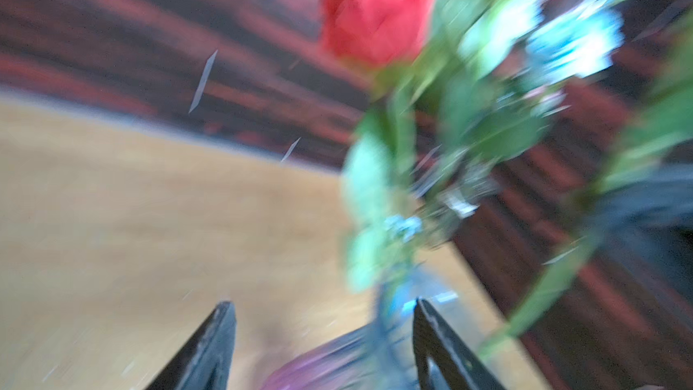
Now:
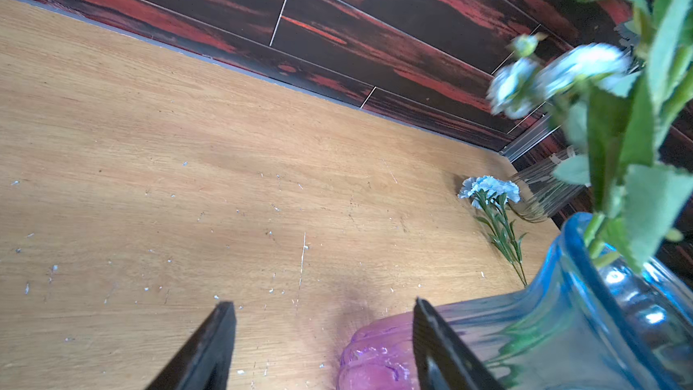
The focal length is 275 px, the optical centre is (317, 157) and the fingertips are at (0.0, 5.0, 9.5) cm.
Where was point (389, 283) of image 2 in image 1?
[304, 325]
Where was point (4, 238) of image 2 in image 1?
out of view
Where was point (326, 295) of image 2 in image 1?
[245, 345]
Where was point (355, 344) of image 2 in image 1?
[268, 387]
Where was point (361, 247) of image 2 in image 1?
[277, 295]
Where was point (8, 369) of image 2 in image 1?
out of view
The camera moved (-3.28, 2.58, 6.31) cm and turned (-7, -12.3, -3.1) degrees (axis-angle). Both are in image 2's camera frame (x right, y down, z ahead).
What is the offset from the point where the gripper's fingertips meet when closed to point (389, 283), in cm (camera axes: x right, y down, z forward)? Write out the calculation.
In image 1: (304, 325)
Lens distortion: small
Corrected for the turn = (304, 325) rotated by (7, 12.3, 3.1) degrees = (355, 284)
Parallax in x = 355 - 389 = -34 px
Pixels from centre = 355 - 317 = 38 px
Depth = (focal length * move right - pixels from centre * move ahead) / parallax = (275 * (-3.28) - 38 * 6.31) / (-34) = (-902 - 239.78) / (-34) = -1141.78 / (-34) = 33.6 cm
Right of the camera ~ 8.7 cm
Down from the camera ~ 14.4 cm
From the fingertips = (right, down, depth) - fingertips = (8.7, 14.4, 33.6) - (0.0, 5.0, 9.5) = (8.7, 9.4, 24.1) cm
Between the fingers? no
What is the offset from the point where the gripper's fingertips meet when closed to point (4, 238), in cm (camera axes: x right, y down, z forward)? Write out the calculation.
In image 1: out of view, so can't triangulate
Depth by eye ~ 20.5 cm
Right of the camera ~ -23.5 cm
Down from the camera ~ 5.6 cm
From the fingertips = (right, down, depth) - fingertips = (-23.5, 5.6, 20.5) - (0.0, 5.0, 9.5) = (-23.5, 0.6, 11.0) cm
Between the fingers? no
